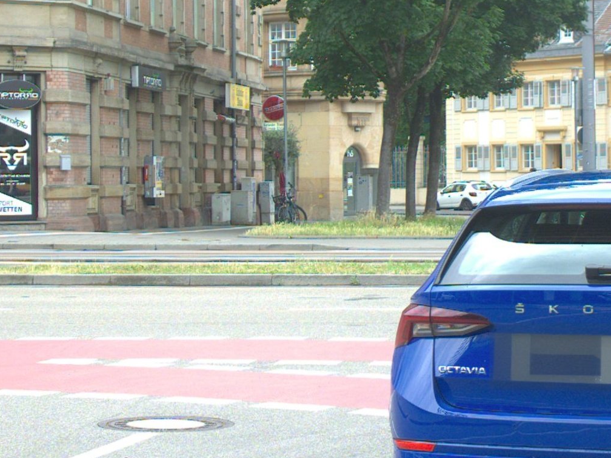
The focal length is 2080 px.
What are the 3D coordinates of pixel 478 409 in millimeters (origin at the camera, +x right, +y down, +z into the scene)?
(606, 630, 7298)

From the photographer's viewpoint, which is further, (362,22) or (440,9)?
(440,9)

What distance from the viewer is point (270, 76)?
64.6m

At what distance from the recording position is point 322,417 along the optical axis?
481 inches

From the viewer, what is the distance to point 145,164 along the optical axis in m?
50.7

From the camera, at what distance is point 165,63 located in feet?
169

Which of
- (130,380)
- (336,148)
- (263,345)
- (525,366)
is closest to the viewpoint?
(525,366)

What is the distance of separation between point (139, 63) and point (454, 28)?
758 centimetres

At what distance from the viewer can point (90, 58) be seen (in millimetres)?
44612

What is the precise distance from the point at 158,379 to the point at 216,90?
143 ft

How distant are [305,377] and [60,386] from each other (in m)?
1.73

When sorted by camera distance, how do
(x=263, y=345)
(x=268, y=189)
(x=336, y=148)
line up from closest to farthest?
(x=263, y=345) < (x=268, y=189) < (x=336, y=148)

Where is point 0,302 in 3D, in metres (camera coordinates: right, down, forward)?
(-3.30, 0.79, 22.44)

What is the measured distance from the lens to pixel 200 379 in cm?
1455

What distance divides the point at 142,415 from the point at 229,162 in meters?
46.7

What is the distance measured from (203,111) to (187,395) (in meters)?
42.9

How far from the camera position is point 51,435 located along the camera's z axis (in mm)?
11517

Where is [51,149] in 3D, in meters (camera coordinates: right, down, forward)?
(-5.38, -1.67, 43.92)

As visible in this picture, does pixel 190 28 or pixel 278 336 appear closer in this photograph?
pixel 278 336

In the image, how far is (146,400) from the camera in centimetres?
1329

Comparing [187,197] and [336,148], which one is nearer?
[187,197]

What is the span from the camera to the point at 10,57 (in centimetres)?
4312

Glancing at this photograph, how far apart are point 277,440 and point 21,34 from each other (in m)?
32.6
